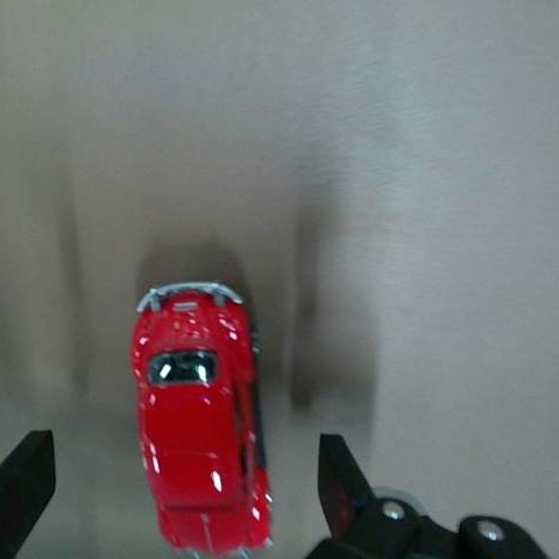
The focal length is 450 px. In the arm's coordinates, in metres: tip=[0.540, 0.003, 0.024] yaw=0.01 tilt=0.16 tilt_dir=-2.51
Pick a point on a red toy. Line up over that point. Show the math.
Red toy: pixel (192, 340)
Going straight down, the gripper lands at: (190, 445)
Offset right in the picture ≈ 0.002 m
Offset up in the picture ≈ 0.042 m
Picture right, in the arm's axes = (cos(yaw), sin(yaw)) = (cos(0.01), sin(0.01)) = (1.000, 0.010)
Picture up, in the arm's axes = (-sin(yaw), cos(yaw)) = (-0.010, 1.000)
Move = offset right * picture right + offset up * picture up = 0.002 * (1.000, 0.010) + 0.042 * (-0.010, 1.000) = (0.002, 0.042) m
New position = tip + move = (0.540, 0.003) + (0.002, 0.042) = (0.542, 0.045) m
Length of the move = sqrt(0.002^2 + 0.042^2) = 0.042 m
Lined up to begin with (within 0.02 m)? 0.042 >= 0.02, so no
